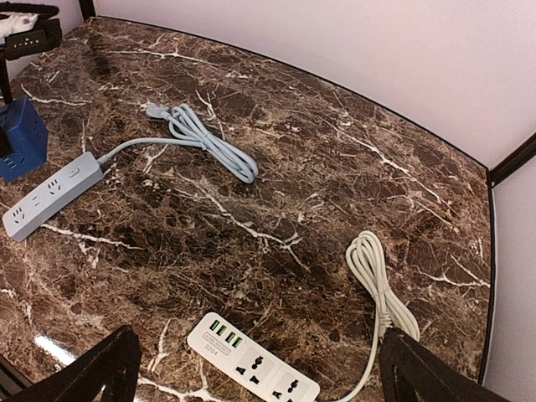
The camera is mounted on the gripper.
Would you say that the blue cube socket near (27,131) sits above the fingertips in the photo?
Yes.
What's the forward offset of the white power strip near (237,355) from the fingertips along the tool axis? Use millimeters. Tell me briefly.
Something like 119 millimetres.
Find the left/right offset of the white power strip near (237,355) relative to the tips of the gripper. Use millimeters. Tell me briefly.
About 25 millimetres to the left, I think.
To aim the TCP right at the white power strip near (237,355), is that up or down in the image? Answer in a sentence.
Move down in the image.
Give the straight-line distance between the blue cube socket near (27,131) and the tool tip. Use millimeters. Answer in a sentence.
It's 282 millimetres.
